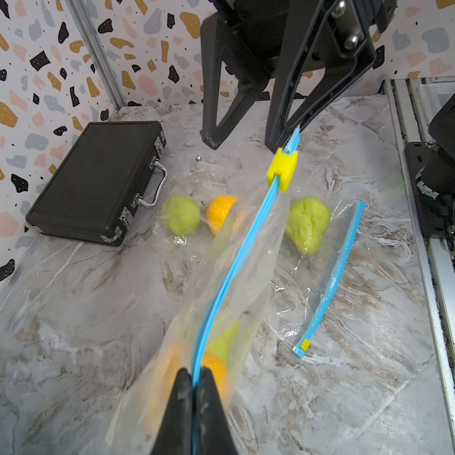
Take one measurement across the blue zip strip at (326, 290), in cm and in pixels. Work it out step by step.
Actual size ≈ 26.6 cm
Edge pixels: (298, 356), (365, 203)
Apparent size = √((365 - 298)² + (356 - 203)²) = 167 px
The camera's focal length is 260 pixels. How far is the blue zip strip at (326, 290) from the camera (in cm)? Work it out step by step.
Distance from the camera = focal length · actual size / apparent size = 260 · 26.6 / 167 = 41.4 cm
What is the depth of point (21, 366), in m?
0.423
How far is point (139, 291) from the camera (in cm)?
45.3
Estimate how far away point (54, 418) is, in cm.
37.3
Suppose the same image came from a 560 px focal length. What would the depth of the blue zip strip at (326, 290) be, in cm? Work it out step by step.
Distance from the camera = focal length · actual size / apparent size = 560 · 26.6 / 167 = 89.2 cm
